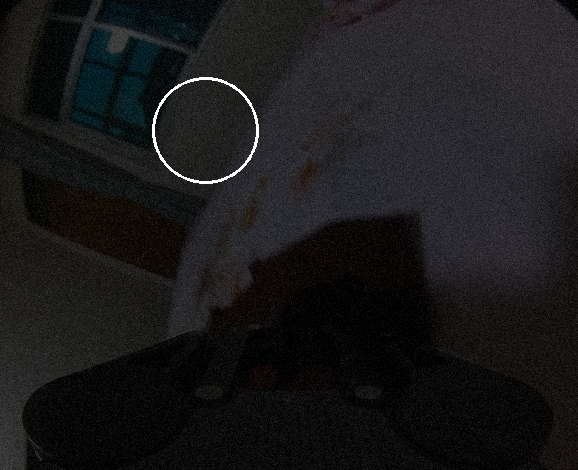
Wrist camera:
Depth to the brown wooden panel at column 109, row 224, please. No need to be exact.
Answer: 2036mm.
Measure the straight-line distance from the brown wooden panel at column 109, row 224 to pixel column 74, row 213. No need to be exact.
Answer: 400mm.
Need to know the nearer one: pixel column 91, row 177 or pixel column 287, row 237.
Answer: Pixel column 287, row 237.
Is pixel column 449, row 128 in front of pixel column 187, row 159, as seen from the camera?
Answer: Yep.
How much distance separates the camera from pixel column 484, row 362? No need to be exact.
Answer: 95mm.
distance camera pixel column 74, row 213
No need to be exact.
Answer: 1895mm.
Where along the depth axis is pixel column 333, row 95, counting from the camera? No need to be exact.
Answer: 333mm.
